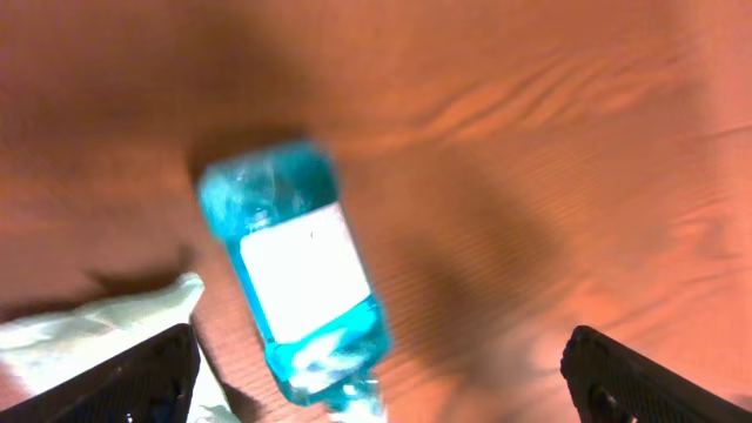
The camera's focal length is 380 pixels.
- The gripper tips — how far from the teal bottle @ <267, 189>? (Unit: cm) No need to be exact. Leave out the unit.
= 13
